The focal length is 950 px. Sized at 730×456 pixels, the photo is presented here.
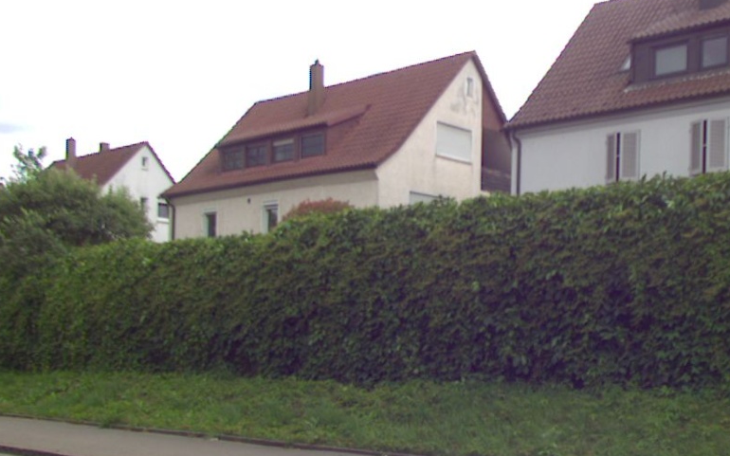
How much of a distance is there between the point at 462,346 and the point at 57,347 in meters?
13.3

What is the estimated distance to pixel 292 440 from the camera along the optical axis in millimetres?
13686

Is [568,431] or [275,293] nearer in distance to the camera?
[568,431]

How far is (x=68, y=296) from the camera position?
23.6 m

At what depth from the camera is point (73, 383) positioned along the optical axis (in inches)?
879

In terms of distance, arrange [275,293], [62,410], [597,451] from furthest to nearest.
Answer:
1. [62,410]
2. [275,293]
3. [597,451]

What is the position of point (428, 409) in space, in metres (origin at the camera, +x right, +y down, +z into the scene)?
(0.92, 2.51, 13.36)

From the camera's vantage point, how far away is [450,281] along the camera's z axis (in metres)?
14.5

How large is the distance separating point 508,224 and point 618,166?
12.1 meters

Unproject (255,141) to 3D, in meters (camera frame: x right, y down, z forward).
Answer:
(-4.24, -3.24, 38.38)

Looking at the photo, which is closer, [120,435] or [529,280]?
[529,280]

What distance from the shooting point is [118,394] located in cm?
1987

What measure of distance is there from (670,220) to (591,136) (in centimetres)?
1457

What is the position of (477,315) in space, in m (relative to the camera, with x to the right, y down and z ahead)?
(1.71, 1.27, 14.18)

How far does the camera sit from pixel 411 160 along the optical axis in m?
33.4

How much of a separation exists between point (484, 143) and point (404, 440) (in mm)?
26713

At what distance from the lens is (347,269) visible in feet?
53.6

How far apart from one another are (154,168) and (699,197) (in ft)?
144

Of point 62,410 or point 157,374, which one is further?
point 157,374

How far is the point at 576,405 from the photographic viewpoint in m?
11.9

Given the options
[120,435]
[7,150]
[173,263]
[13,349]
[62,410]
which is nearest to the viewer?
[120,435]

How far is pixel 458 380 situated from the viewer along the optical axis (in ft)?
48.2

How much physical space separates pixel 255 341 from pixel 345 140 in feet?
59.6
